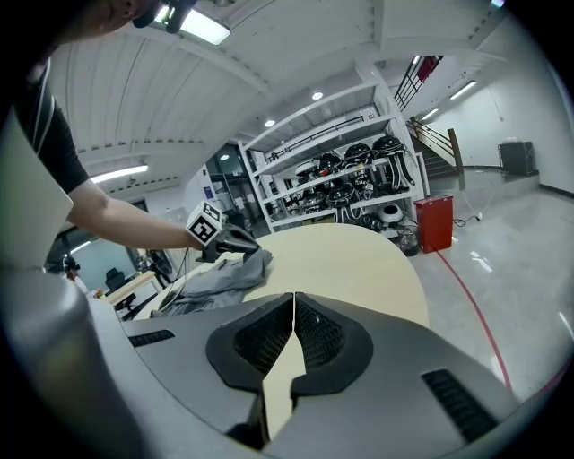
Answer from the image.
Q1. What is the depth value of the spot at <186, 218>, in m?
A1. 3.198

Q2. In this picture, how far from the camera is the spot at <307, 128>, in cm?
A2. 174.9

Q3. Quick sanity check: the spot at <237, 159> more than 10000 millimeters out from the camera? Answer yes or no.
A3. No.

